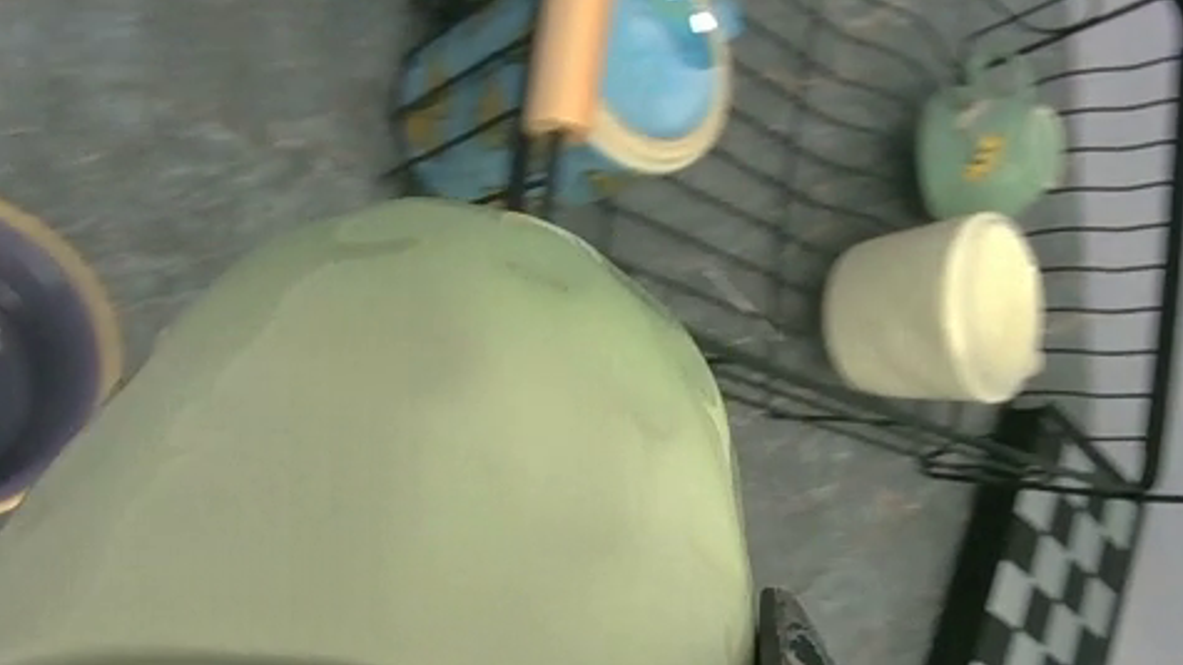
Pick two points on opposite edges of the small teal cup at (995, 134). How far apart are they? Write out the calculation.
True size ≈ 8.8 cm
Edge pixels: (917, 138), (1063, 132)
Apparent size = √((1063 - 917)² + (138 - 132)²) = 146 px
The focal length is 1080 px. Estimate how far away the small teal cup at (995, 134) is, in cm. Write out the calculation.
Distance from the camera = focal length · true size / apparent size = 1080 · 8.8 / 146 = 65.1 cm
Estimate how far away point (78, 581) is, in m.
0.082
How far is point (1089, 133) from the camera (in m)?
0.871
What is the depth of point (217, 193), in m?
0.422
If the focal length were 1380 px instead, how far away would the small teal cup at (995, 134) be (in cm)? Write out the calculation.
Distance from the camera = focal length · true size / apparent size = 1380 · 8.8 / 146 = 83.2 cm
